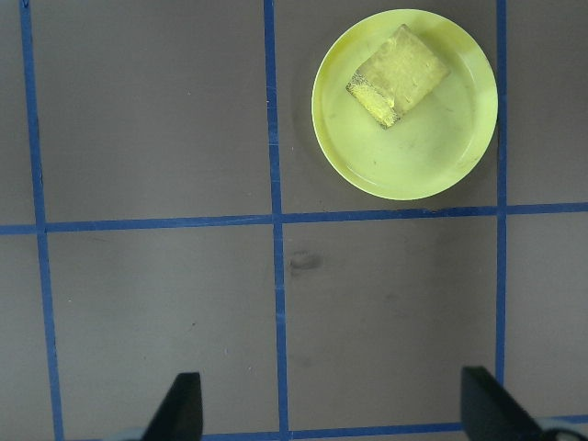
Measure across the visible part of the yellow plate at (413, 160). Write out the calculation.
True span ≈ 18.4 cm
Edge pixels: (311, 104), (496, 104)
Span in the image = 496 - 311 = 185 px
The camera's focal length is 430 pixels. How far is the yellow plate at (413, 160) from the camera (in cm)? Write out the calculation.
Depth = focal length · true span / span in the image = 430 · 18.4 / 185 = 42.8 cm
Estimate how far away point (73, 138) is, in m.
0.431
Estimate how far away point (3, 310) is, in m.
0.446
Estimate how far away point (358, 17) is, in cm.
42.7
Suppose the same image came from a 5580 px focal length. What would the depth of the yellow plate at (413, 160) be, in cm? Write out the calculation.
Depth = focal length · true span / span in the image = 5580 · 18.4 / 185 = 555.0 cm
